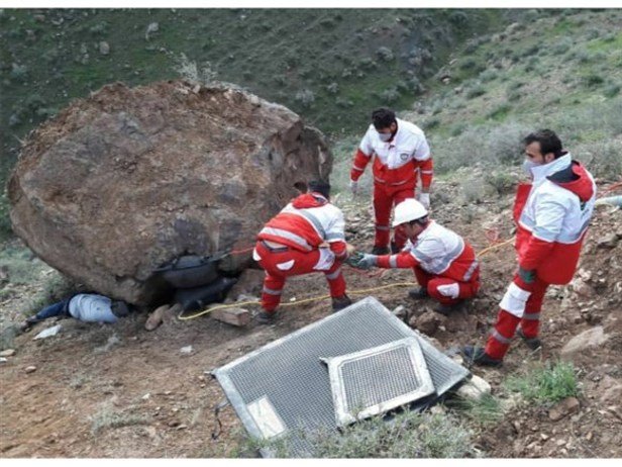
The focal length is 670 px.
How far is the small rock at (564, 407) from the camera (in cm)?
441.0
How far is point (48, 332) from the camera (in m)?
7.004
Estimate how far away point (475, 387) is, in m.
4.582
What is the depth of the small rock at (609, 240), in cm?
676.6
